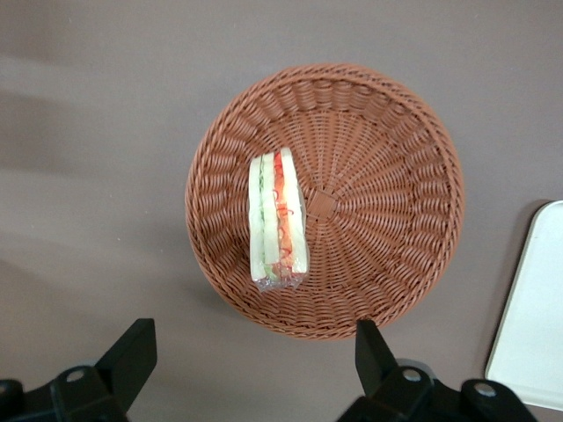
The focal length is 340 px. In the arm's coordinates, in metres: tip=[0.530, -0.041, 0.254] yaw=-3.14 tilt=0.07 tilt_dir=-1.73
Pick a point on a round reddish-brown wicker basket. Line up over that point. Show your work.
Round reddish-brown wicker basket: at (388, 157)
Where the gripper would land: (267, 262)
Gap right in the image ≈ 0.137 m
Gap up in the image ≈ 0.095 m
Image right, in the arm's axes = (cos(yaw), sin(yaw)) = (cos(-3.14), sin(-3.14)) = (-1.000, -0.002)
Image up, in the arm's axes = (-sin(yaw), cos(yaw)) = (0.002, -1.000)
Move = gap right × image right + gap up × image up = 0.137 × (-1.000, -0.002) + 0.095 × (0.002, -1.000) = (-0.137, -0.095) m
New position = tip + move = (0.530, -0.041) + (-0.137, -0.095) = (0.393, -0.136) m
Distance to move = √((-0.137)² + (-0.095)²) = 0.167 m
Lined up to begin with (within 0.02 m)? 0.167 ≥ 0.02, so no
